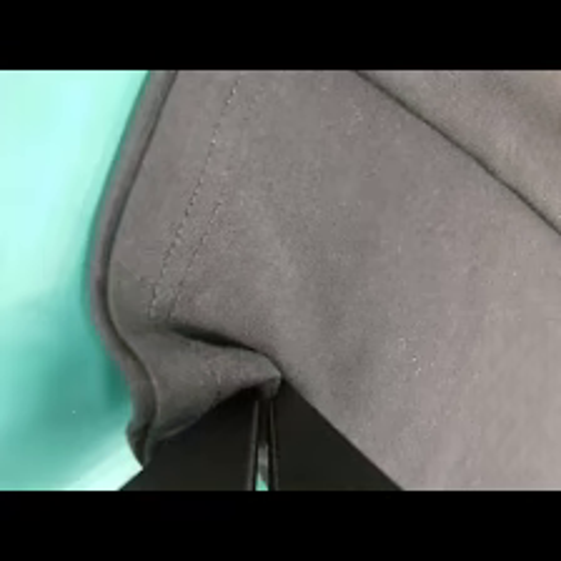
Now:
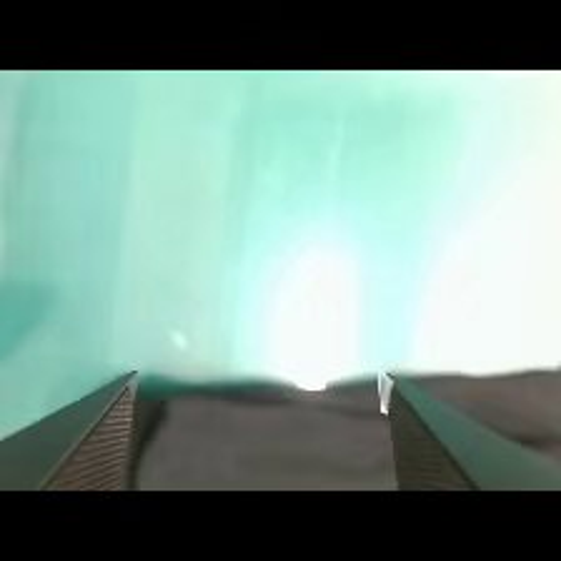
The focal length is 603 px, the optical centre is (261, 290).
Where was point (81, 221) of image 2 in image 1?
out of view
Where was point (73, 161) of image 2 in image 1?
out of view
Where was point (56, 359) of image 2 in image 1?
out of view
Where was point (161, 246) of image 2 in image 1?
out of view
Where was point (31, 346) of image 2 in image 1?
out of view
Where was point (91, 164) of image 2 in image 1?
out of view
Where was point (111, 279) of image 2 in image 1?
out of view
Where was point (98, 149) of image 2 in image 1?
out of view
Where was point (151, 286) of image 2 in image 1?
out of view
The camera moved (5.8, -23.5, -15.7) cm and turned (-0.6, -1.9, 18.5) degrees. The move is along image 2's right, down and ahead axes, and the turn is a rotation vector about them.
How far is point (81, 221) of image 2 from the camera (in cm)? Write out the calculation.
Match in image 1: out of view, so can't triangulate
Depth ≈ 26.1 cm
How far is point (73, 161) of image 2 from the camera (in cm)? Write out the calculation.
Match in image 1: out of view, so can't triangulate
Depth ≈ 25.7 cm
